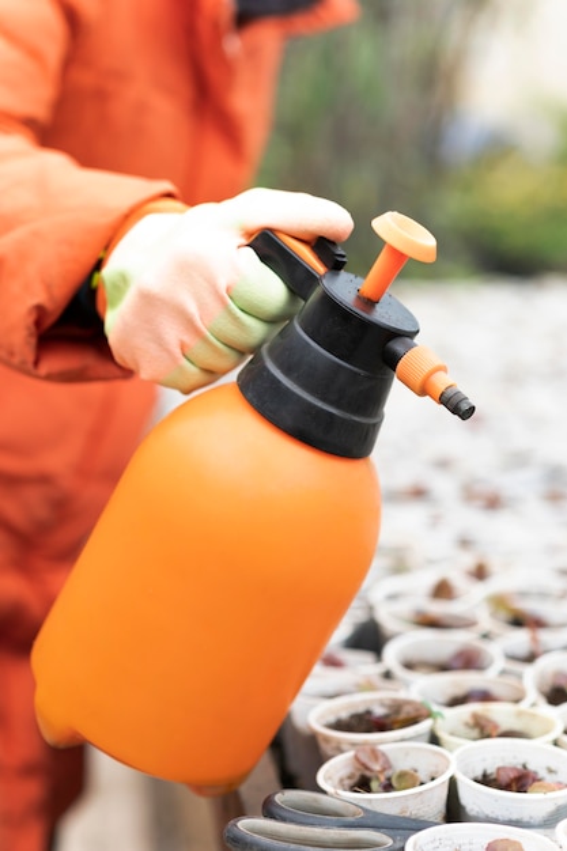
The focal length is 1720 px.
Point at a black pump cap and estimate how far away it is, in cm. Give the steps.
Pixel: (329, 369)
Endpoints: (294, 437), (361, 279)
Size in the image = sqrt((361 - 294)**2 + (437 - 279)**2) = 172 px
Physical size ~ 7.9 cm
Depth = focal length * physical size / size in the image = 1720 * 7.9 / 172 = 79.0 cm
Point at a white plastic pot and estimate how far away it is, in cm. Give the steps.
Pixel: (401, 800)
Endpoints: (317, 779), (449, 780)
Size in the image = sqrt((449 - 317)**2 + (780 - 779)**2) = 132 px
Physical size ~ 6.7 cm
Depth = focal length * physical size / size in the image = 1720 * 6.7 / 132 = 87.3 cm
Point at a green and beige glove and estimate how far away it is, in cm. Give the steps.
Pixel: (205, 284)
Endpoints: (113, 352), (325, 200)
Size in the image = sqrt((325 - 113)**2 + (352 - 200)**2) = 261 px
Physical size ~ 12.4 cm
Depth = focal length * physical size / size in the image = 1720 * 12.4 / 261 = 81.7 cm
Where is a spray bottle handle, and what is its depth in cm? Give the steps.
Pixel: (298, 258)
Endpoints: (250, 246), (341, 268)
Size in the image = sqrt((341 - 250)**2 + (268 - 246)**2) = 94 px
Physical size ~ 4.4 cm
Depth = focal length * physical size / size in the image = 1720 * 4.4 / 94 = 80.5 cm
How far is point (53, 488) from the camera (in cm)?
109.3
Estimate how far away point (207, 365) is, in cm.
83.7
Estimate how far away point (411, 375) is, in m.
0.773
